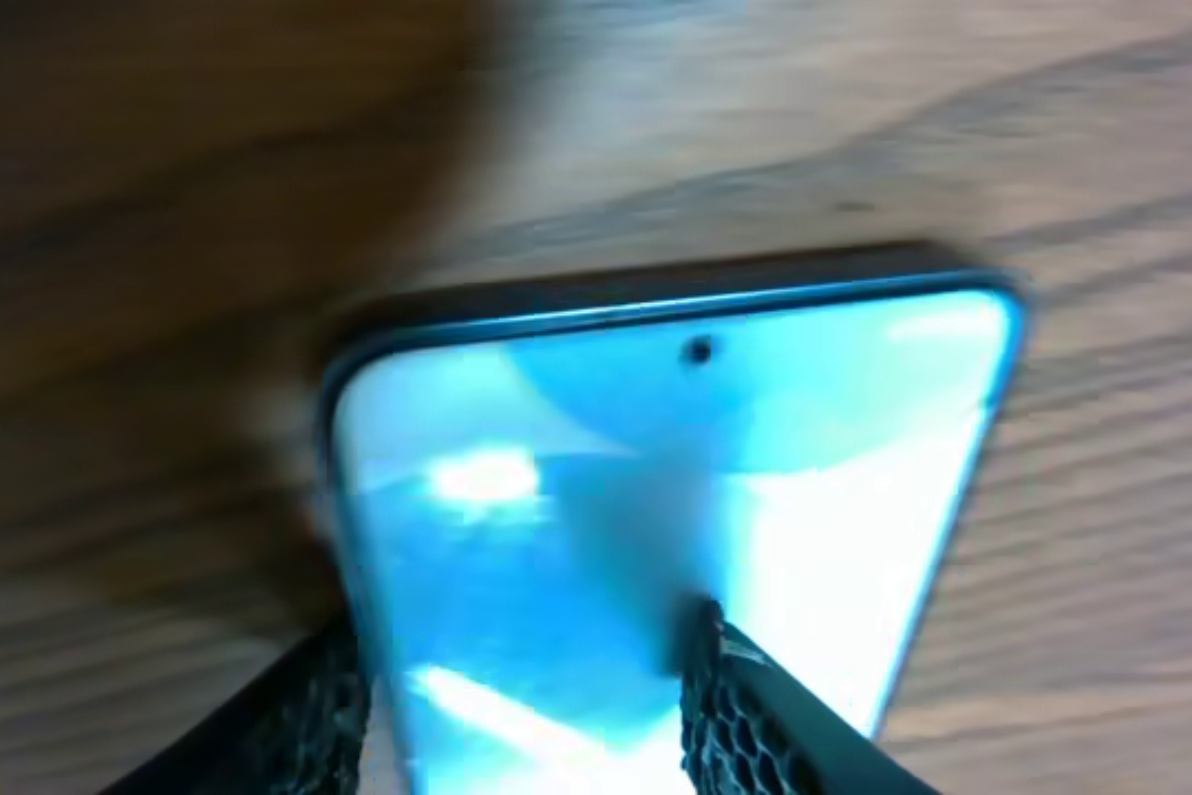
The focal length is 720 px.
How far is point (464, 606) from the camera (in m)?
0.091
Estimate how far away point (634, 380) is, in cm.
7.8
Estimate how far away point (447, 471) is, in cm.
8.0
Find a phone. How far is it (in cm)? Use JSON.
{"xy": [625, 440], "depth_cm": 8.1}
